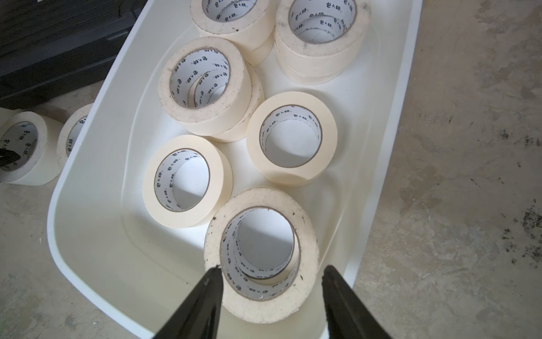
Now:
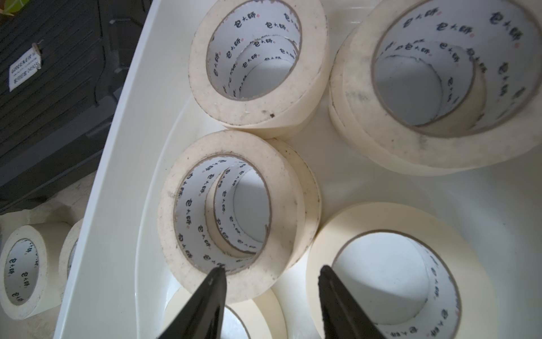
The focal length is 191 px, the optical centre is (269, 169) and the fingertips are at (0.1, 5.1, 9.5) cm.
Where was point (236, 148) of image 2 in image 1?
[215, 45]
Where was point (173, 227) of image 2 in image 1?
[169, 87]
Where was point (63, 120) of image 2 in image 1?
[89, 25]
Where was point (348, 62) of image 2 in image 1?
[279, 9]
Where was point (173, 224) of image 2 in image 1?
[169, 85]
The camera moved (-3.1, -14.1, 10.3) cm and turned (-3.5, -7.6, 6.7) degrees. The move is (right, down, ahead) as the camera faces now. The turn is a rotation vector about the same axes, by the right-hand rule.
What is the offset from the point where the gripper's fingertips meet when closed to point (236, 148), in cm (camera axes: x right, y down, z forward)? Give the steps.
Match in image 1: (215, 45)
Lens distortion: small, but non-square pixels can throw off triangulation
Estimated depth: about 14.0 cm
Right of the camera = (x - centre x) * depth / focal length = (236 - 269) * 14.0 / 191 = -2.4 cm
Down from the camera = (y - centre y) * depth / focal length = (148 - 169) * 14.0 / 191 = -1.5 cm
Offset = (right, down, depth) - fingertips = (-2.4, -1.5, 14.0) - (0.1, 5.1, 9.5) = (-2.5, -6.6, 4.5) cm
Is that point where the fingertips would close? no
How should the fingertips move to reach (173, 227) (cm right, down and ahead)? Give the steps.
Match in image 1: (169, 87)
Lens distortion: small, but non-square pixels can throw off triangulation
Estimated depth: about 14.8 cm
Right of the camera: about -7.5 cm
Down from the camera: about 4.2 cm
Offset = (right, down, depth) - fingertips = (-7.5, 4.2, 14.8) - (0.1, 5.1, 9.5) = (-7.6, -0.9, 5.3) cm
Is that point where the fingertips would close? no
